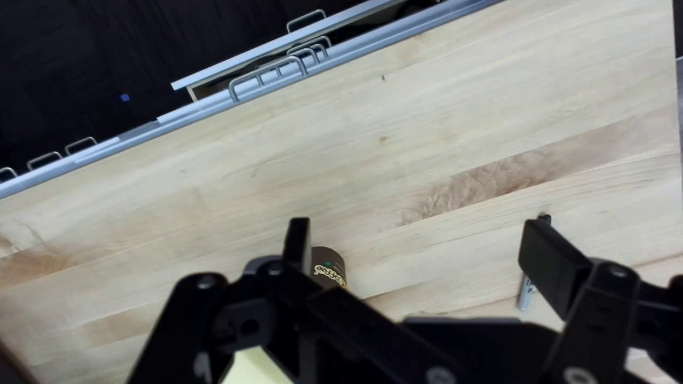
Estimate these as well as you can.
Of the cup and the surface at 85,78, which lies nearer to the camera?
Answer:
cup
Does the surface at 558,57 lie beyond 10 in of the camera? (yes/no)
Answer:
Yes.
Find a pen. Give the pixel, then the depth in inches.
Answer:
526,293, 19.1 in
